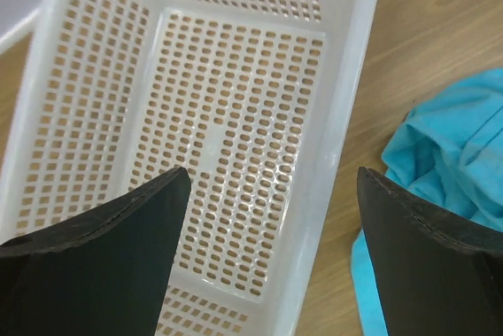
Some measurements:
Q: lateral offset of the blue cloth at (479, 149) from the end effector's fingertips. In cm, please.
Right 13.4 cm.
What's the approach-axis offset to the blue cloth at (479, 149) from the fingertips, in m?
0.054 m.
